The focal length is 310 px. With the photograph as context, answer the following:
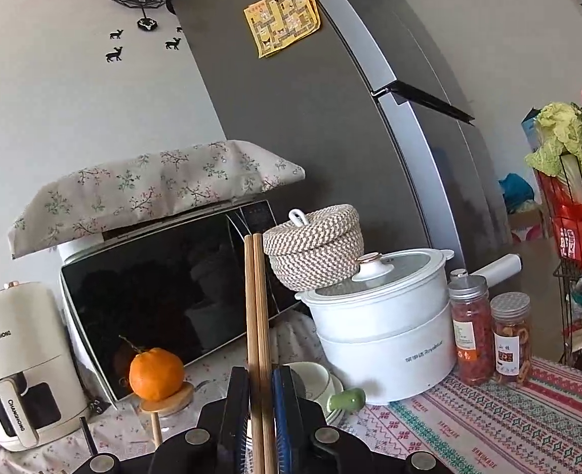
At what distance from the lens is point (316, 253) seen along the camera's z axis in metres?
0.46

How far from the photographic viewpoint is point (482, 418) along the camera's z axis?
0.28 m

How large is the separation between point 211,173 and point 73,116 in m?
0.59

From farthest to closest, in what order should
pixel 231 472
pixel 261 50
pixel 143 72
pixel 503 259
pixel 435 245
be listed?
pixel 143 72, pixel 261 50, pixel 435 245, pixel 503 259, pixel 231 472

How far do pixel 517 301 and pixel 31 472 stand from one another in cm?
80.1

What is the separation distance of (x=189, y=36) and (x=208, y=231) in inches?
36.85

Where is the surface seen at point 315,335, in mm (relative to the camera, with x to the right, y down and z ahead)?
(61, 231, 715)

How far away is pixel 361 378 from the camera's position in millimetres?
396

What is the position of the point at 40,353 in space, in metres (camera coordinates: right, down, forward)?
(-0.430, 0.180, 0.380)

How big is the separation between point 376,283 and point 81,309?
1.463 feet

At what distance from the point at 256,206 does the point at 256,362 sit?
1.854 ft

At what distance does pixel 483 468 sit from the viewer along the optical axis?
0.686 feet

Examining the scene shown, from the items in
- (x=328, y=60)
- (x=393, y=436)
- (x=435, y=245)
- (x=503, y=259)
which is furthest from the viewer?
(x=328, y=60)

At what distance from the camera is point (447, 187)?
0.59 meters

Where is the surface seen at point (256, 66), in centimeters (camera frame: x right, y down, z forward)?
(-8.7, -51.3, 82.6)

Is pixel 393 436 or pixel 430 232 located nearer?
pixel 393 436

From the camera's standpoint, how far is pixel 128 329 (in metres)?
0.44

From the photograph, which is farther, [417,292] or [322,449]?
[417,292]

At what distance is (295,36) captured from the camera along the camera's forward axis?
698 millimetres

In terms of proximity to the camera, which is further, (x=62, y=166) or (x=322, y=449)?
(x=62, y=166)

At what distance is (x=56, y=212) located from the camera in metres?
0.38

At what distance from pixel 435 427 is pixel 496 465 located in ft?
0.36

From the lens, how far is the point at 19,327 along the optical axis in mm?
362
